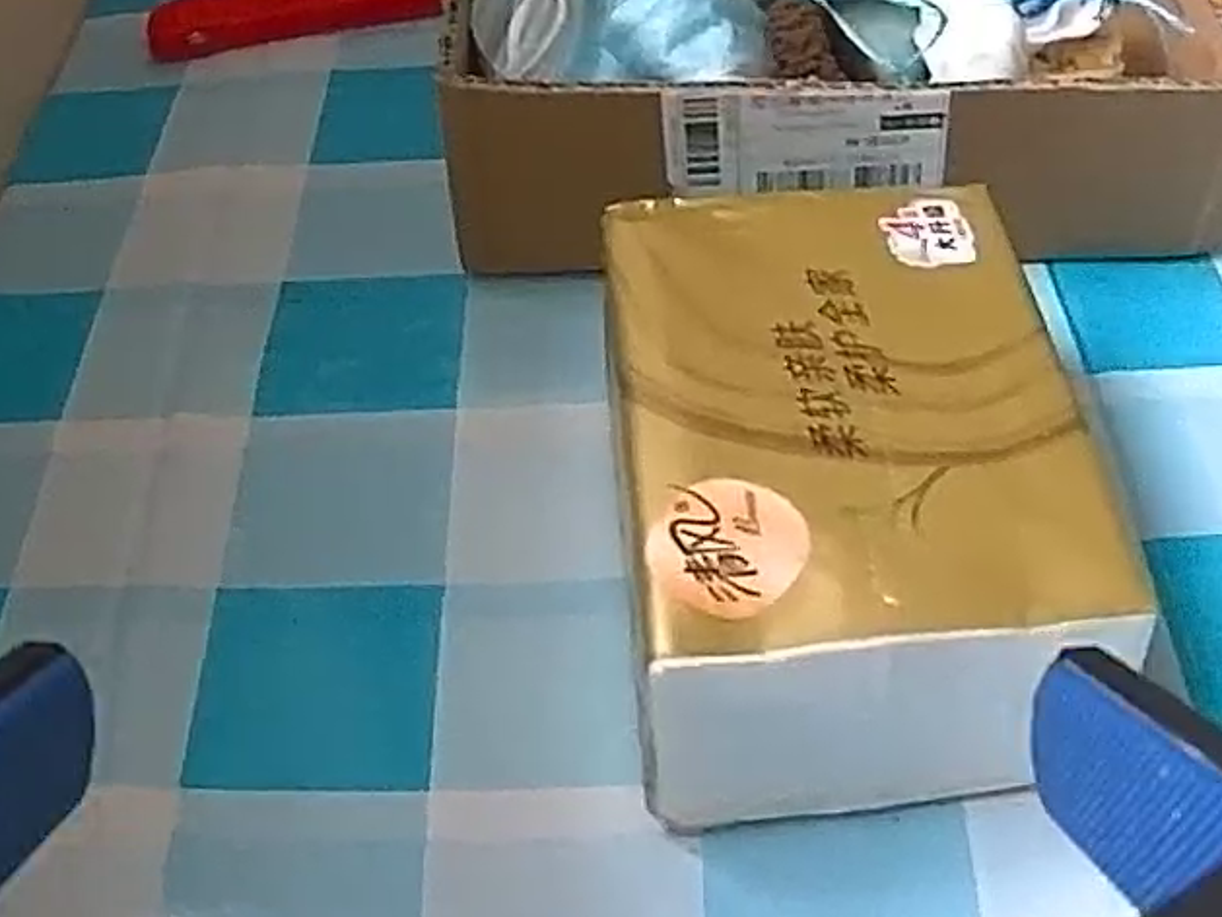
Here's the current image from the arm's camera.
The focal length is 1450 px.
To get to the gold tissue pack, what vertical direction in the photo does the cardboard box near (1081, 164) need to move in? down
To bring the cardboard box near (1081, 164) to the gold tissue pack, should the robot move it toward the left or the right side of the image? left
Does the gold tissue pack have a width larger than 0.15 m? no
